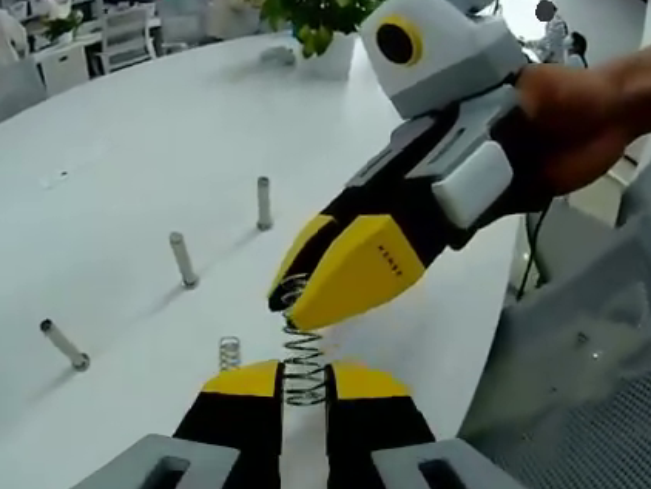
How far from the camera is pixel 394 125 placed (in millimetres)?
559

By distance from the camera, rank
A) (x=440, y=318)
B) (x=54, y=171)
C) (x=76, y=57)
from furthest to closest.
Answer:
1. (x=76, y=57)
2. (x=54, y=171)
3. (x=440, y=318)

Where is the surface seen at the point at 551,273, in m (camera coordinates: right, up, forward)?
(0.581, -0.089, 0.692)

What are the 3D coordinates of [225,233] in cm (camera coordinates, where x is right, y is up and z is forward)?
(-10.3, 1.0, 32.6)

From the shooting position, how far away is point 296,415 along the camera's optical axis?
204mm

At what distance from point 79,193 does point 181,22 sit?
7.741 ft

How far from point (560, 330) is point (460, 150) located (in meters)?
0.21

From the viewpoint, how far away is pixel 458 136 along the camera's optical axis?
0.12 m

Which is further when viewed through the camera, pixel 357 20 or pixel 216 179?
pixel 357 20

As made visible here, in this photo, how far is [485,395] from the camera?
8.99 inches

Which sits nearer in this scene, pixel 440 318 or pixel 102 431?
pixel 102 431

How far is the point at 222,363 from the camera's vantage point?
22.5 cm

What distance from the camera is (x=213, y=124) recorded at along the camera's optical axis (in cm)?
51.5

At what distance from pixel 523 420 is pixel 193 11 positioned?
9.694ft

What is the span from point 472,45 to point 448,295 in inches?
9.02

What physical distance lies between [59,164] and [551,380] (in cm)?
69.5

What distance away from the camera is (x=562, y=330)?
21.1 centimetres

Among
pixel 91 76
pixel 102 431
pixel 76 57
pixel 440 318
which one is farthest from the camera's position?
pixel 91 76

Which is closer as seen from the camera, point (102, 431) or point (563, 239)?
point (102, 431)

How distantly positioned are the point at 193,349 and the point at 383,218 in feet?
0.64

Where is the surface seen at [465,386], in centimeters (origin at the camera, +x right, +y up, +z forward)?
(11.1, -11.4, 22.5)

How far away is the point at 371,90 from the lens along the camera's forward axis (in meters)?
0.71

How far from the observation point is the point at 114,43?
6.502 feet
